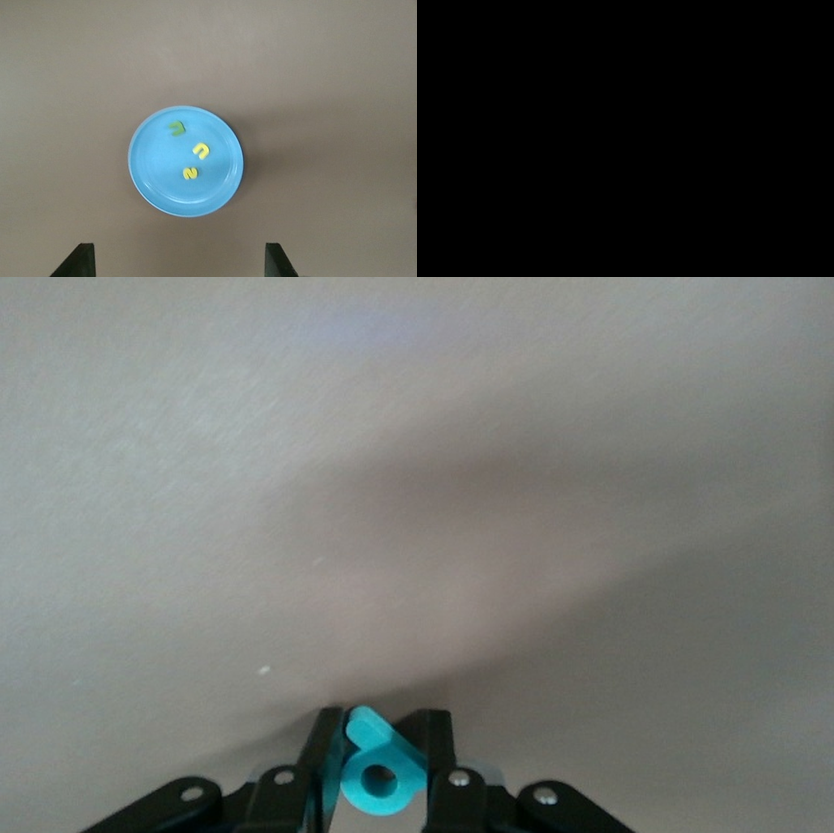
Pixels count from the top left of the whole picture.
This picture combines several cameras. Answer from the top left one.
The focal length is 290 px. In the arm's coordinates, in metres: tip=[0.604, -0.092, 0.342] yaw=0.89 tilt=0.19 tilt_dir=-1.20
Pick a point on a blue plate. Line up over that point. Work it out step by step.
Blue plate: pixel (153, 175)
Where the gripper would land: (211, 127)
Error right in the picture ≈ -0.105 m
Error up in the picture ≈ -0.088 m
Picture right, in the arm's axes = (cos(yaw), sin(yaw)) = (cos(0.89), sin(0.89)) = (0.629, 0.777)
Picture up, in the arm's axes = (-sin(yaw), cos(yaw)) = (-0.777, 0.629)
Move = error right * picture right + error up * picture up = -0.105 * (0.629, 0.777) + (-0.088) * (-0.777, 0.629) = (0.002, -0.137) m
Goal = tip + move = (0.604, -0.092) + (0.002, -0.137) = (0.606, -0.229) m
Length of the move = sqrt(0.002^2 + (-0.137)^2) = 0.137 m
Lined up already (within 0.02 m)? 0.137 >= 0.02, so no
